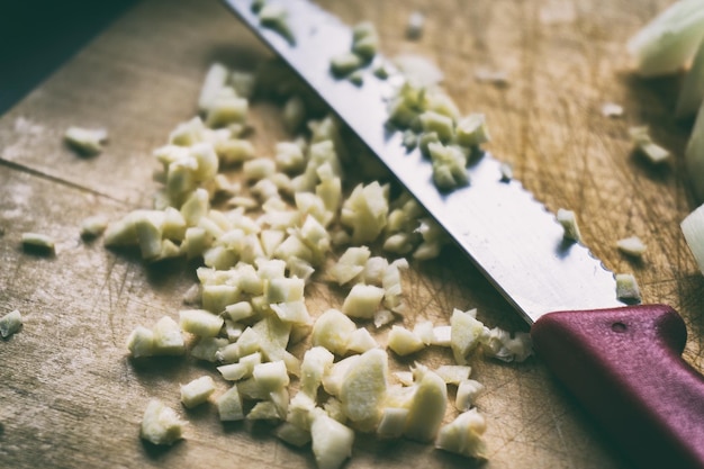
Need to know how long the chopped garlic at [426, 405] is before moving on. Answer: 11 millimeters
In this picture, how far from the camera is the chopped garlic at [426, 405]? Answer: 173 millimeters
